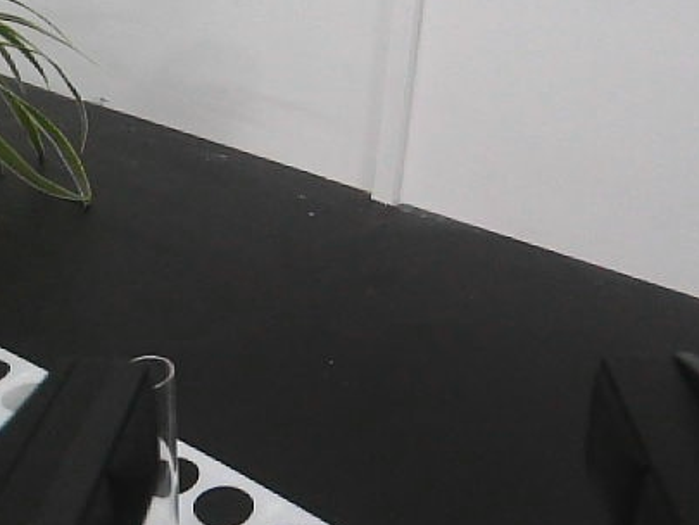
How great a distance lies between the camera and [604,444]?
0.352 ft

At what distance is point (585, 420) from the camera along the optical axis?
23.09 inches

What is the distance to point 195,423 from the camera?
0.550m

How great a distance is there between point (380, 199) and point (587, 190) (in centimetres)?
21.8

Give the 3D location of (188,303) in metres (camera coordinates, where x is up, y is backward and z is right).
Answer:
(-0.031, -0.673, -0.124)

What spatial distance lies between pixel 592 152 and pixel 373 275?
227 mm

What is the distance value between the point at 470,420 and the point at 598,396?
47.2 cm

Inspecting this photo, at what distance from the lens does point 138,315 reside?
2.140 ft

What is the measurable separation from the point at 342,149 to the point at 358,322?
0.931 feet

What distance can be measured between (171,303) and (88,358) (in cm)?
8.7

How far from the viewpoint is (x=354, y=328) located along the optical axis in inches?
26.02

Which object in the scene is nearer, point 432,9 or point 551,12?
point 551,12

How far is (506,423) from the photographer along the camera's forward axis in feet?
1.892

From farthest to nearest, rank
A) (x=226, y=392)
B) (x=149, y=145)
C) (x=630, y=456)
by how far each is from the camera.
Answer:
(x=149, y=145)
(x=226, y=392)
(x=630, y=456)

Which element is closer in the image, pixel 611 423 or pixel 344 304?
pixel 611 423

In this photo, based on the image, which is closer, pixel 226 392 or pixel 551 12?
pixel 226 392

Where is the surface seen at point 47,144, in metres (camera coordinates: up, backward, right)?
(0.123, -0.889, -0.312)

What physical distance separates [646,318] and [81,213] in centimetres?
50.7

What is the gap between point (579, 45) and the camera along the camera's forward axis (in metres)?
0.728

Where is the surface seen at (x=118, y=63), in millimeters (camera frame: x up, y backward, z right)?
(240, -1022, -278)

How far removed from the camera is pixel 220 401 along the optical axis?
57.1 cm

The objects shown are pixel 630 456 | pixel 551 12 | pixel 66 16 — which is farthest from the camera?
pixel 66 16

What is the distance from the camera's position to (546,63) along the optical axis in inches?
29.48
